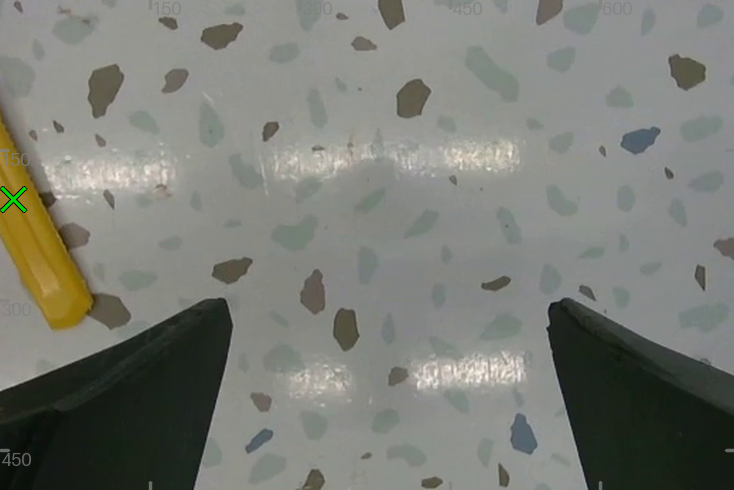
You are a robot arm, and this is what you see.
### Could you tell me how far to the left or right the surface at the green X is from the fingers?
16.5 cm to the left.

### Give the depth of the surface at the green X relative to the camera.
24.2 cm.

